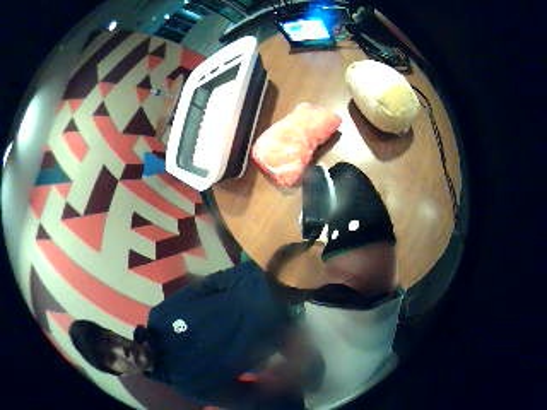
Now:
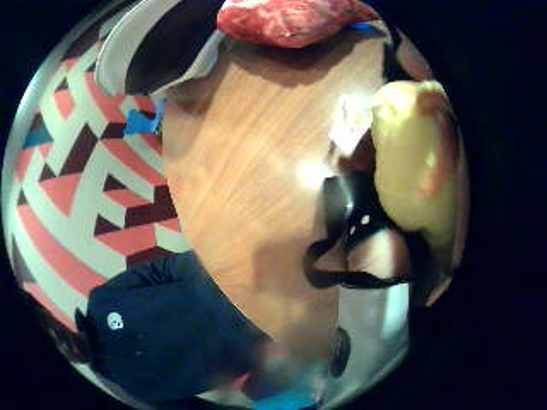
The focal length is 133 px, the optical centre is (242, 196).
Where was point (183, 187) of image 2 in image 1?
[242, 230]
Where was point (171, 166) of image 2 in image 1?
[232, 219]
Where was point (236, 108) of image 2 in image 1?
[266, 199]
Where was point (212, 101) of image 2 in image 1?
[252, 192]
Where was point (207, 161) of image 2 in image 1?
[256, 220]
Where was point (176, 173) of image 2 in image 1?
[236, 223]
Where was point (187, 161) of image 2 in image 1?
[243, 218]
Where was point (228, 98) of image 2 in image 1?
[261, 192]
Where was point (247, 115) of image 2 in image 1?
[271, 203]
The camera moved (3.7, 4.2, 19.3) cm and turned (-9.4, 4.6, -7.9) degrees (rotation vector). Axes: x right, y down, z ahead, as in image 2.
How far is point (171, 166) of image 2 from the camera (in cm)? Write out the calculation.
In image 1: (232, 219)
Lens distortion: too large to triangulate
Depth by eye ≈ 17.8 cm
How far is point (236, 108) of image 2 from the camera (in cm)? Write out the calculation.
In image 1: (266, 199)
Lens distortion: too large to triangulate
Depth by eye ≈ 10.3 cm
